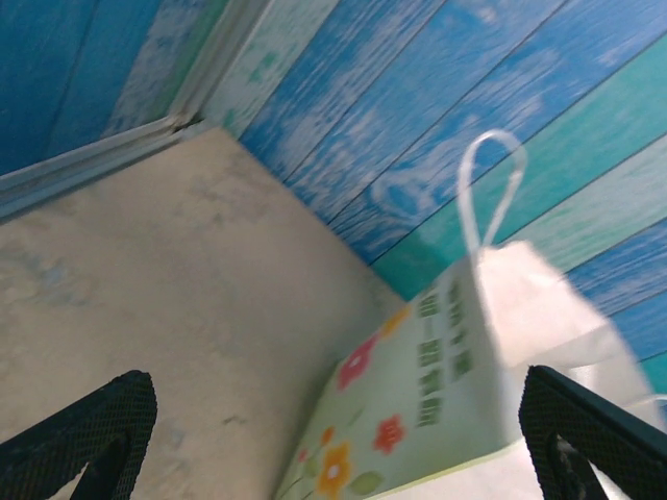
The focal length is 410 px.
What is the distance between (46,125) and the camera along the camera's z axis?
392 millimetres

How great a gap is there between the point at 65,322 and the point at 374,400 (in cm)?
25.5

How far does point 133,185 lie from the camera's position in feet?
1.456

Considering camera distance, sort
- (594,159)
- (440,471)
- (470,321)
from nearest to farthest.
(440,471) → (470,321) → (594,159)

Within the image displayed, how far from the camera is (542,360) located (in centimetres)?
37.9

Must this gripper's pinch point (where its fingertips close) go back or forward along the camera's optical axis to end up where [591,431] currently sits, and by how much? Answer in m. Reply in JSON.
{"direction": "back", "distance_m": 0.026}

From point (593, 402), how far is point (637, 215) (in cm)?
56.2

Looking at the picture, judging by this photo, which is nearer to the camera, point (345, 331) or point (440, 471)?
point (440, 471)

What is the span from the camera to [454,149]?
0.543 meters

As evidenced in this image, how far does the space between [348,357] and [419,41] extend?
382 mm

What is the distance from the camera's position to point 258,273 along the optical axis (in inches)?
19.39

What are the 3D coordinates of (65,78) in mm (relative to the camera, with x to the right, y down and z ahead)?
(-245, -156, 364)

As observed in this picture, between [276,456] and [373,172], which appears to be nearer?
[276,456]

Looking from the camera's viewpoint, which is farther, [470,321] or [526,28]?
[526,28]

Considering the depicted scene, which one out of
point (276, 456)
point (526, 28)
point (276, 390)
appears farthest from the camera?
point (526, 28)

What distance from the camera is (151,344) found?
1.185ft

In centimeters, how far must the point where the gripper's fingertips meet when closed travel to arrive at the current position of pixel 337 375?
32.3

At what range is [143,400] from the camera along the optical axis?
0.300 feet

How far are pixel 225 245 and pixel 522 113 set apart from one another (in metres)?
0.396

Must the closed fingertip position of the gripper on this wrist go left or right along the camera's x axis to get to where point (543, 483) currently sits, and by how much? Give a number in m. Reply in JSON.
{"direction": "right", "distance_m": 0.044}

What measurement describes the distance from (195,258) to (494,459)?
34.9cm

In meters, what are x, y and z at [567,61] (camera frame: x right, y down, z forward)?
(0.264, -0.214, 0.458)

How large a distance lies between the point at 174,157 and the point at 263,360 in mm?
276

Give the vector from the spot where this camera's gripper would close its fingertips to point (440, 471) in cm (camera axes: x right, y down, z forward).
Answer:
(5.7, 8.8, 12.6)

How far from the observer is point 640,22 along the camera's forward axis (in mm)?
422

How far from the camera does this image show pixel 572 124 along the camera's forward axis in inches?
19.17

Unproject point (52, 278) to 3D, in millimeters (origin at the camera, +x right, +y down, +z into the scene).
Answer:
(-237, 24, 337)
